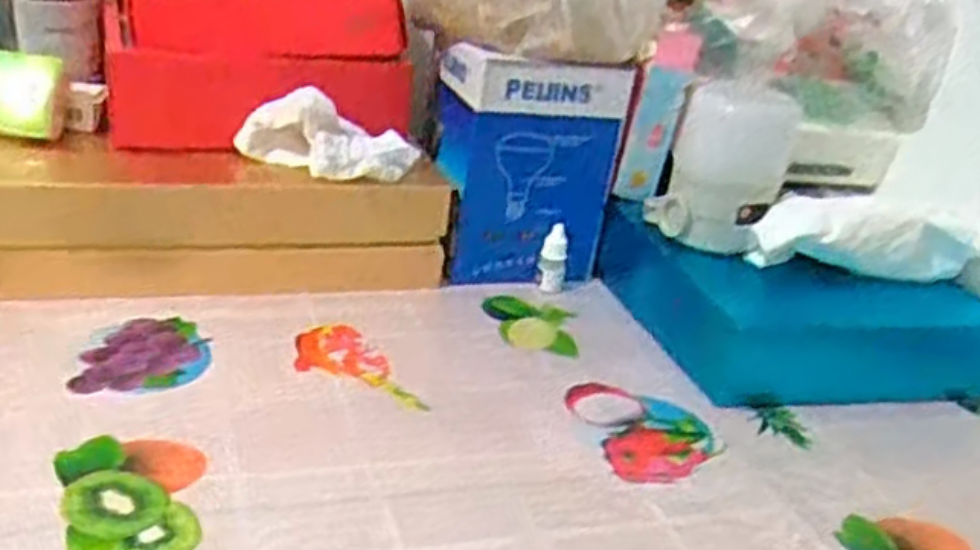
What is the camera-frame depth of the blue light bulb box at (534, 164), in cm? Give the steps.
Edges: (530, 59), (530, 281)
Real span parallel to the image plane ≈ 17.4 cm
Apparent span = 281 - 59 = 222 px
Focal length ≈ 960 px
Distance = focal length * real span / apparent span = 960 * 17.4 / 222 = 75.2 cm
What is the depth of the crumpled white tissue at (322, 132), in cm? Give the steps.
Edges: (249, 114), (417, 162)
Real span parallel to the image plane ≈ 12.5 cm
Apparent span = sqrt((417 - 249)^2 + (162 - 114)^2) = 175 px
Distance = focal length * real span / apparent span = 960 * 12.5 / 175 = 68.6 cm
